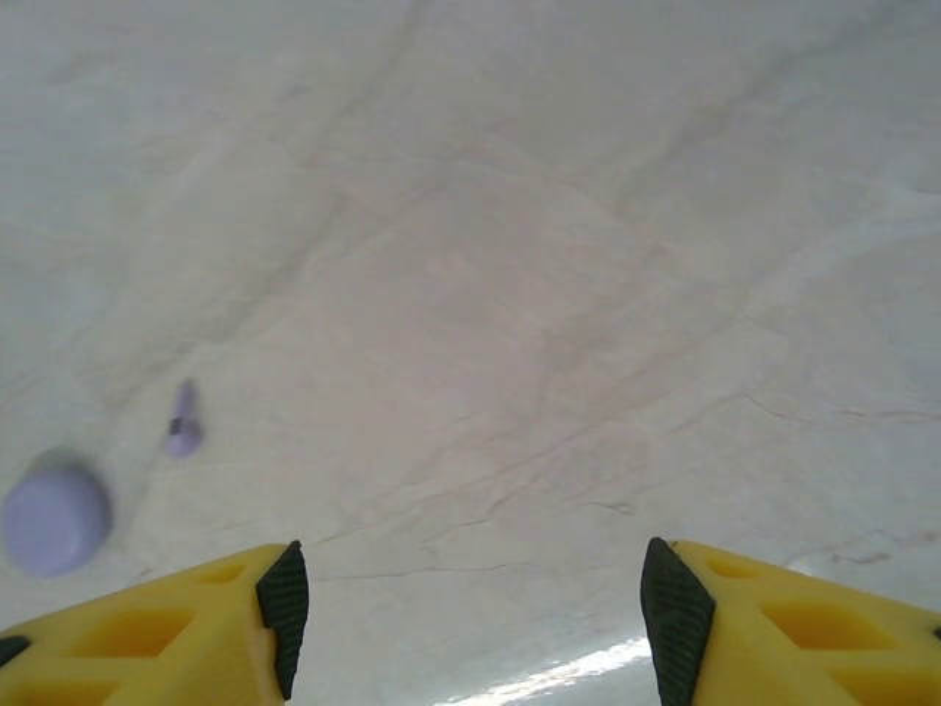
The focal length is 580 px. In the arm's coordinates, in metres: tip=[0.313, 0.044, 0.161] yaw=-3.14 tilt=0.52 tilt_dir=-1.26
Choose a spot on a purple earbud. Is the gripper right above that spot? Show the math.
Purple earbud: pixel (183, 421)
Spot straight below the gripper: (534, 452)
Error right in the picture: about -0.156 m
Error up in the picture: about 0.013 m
Picture right, in the arm's axes = (cos(yaw), sin(yaw)) = (cos(-3.14), sin(-3.14)) = (-1.000, -0.002)
Picture up, in the arm's axes = (-sin(yaw), cos(yaw)) = (0.002, -1.000)
Move = error right * picture right + error up * picture up = -0.156 * (-1.000, -0.002) + 0.013 * (0.002, -1.000) = (0.156, -0.013) m
Goal = tip + move = (0.313, 0.044) + (0.156, -0.013) = (0.469, 0.031) m
Distance to move = sqrt(0.156^2 + (-0.013)^2) = 0.157 m
Lined up (within 0.02 m)? 0.157 >= 0.02, so no
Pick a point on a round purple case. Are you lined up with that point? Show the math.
Round purple case: pixel (56, 518)
Spot straight below the gripper: (534, 452)
Error right in the picture: about -0.217 m
Error up in the picture: about -0.031 m
Picture right, in the arm's axes = (cos(yaw), sin(yaw)) = (cos(-3.14), sin(-3.14)) = (-1.000, -0.002)
Picture up, in the arm's axes = (-sin(yaw), cos(yaw)) = (0.002, -1.000)
Move = error right * picture right + error up * picture up = -0.217 * (-1.000, -0.002) + (-0.031) * (0.002, -1.000) = (0.217, 0.031) m
Goal = tip + move = (0.313, 0.044) + (0.217, 0.031) = (0.530, 0.075) m
Distance to move = sqrt(0.217^2 + 0.031^2) = 0.219 m
Lined up (within 0.02 m)? 0.219 >= 0.02, so no
